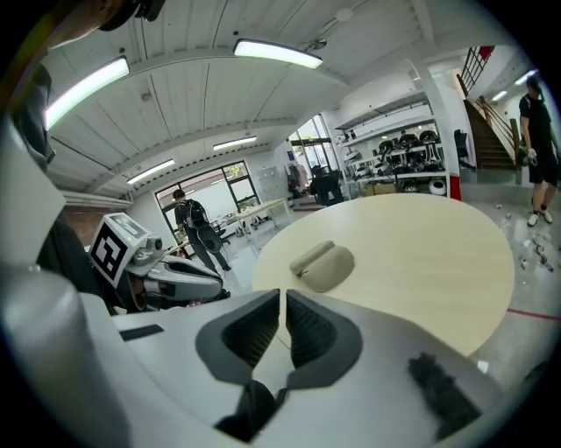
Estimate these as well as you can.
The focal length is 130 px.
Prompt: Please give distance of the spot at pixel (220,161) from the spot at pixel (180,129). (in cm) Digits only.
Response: 242.1

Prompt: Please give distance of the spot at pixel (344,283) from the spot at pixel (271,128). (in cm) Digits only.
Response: 462.2

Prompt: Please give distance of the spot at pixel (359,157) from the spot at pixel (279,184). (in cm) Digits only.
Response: 329.9

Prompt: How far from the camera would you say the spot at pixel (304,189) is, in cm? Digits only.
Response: 569.9

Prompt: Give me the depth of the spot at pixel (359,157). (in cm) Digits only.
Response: 239.8

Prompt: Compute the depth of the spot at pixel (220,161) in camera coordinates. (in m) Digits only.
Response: 4.257

